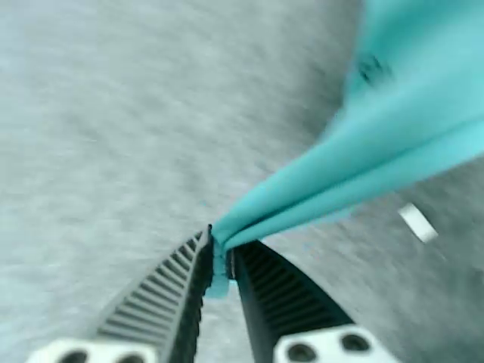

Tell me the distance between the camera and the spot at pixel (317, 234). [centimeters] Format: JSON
{"answer_cm": 24.3}
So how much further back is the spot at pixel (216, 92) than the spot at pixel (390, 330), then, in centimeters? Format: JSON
{"answer_cm": 3.6}
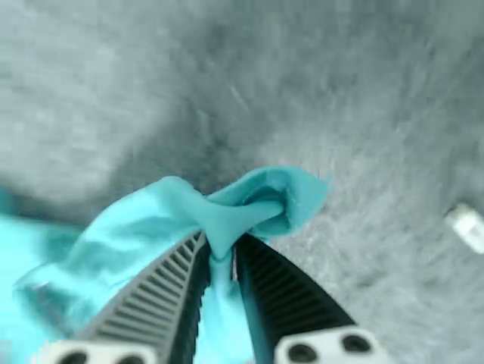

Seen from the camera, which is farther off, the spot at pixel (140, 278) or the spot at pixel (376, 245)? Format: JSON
{"answer": "spot at pixel (376, 245)"}
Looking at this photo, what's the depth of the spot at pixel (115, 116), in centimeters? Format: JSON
{"answer_cm": 16.6}
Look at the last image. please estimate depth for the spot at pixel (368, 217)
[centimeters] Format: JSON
{"answer_cm": 16.7}
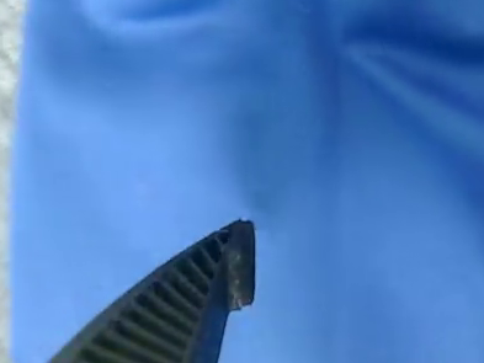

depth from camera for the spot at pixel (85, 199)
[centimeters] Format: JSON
{"answer_cm": 17.3}
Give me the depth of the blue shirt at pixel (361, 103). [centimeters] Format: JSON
{"answer_cm": 14.0}
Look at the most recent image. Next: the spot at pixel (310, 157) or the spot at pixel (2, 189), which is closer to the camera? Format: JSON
{"answer": "spot at pixel (310, 157)"}
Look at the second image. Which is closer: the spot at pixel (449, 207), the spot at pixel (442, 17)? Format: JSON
{"answer": "spot at pixel (442, 17)"}
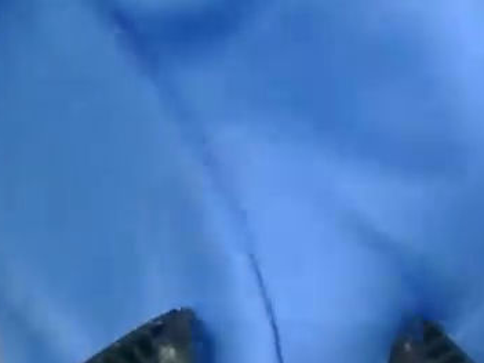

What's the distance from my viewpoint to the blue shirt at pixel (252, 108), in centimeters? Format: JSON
{"answer_cm": 13.9}
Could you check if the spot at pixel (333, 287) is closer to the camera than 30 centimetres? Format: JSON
{"answer": true}
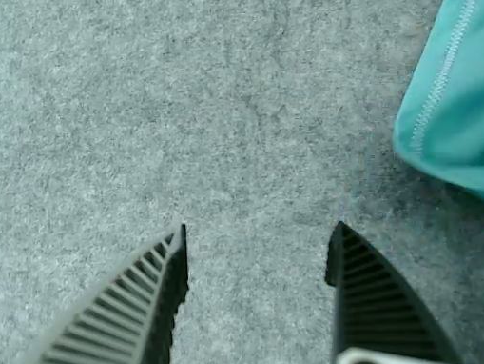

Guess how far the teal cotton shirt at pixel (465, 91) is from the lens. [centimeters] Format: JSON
{"answer_cm": 20.5}
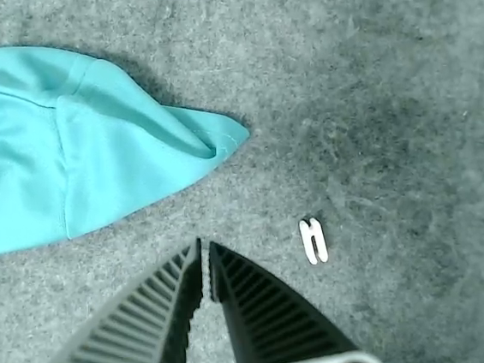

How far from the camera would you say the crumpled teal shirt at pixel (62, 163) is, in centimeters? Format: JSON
{"answer_cm": 18.0}
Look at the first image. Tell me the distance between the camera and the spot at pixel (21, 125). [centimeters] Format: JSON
{"answer_cm": 31.6}
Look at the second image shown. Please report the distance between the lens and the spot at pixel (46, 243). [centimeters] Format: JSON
{"answer_cm": 18.1}
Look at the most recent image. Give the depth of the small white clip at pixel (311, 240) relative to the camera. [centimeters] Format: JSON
{"answer_cm": 18.5}
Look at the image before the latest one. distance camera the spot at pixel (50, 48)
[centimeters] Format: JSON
{"answer_cm": 29.4}
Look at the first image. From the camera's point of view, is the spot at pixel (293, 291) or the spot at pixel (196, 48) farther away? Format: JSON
{"answer": "spot at pixel (196, 48)"}
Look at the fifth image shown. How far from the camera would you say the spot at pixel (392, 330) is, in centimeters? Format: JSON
{"answer_cm": 8.7}
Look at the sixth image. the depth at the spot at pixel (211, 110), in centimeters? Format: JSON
{"answer_cm": 18.5}
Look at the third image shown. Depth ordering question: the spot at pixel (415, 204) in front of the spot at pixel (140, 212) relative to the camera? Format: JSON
{"answer": true}
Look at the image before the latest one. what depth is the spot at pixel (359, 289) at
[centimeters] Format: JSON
{"answer_cm": 10.0}
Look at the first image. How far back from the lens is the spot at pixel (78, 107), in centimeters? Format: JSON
{"answer_cm": 29.8}
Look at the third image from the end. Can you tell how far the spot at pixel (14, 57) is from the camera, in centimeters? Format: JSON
{"answer_cm": 13.8}
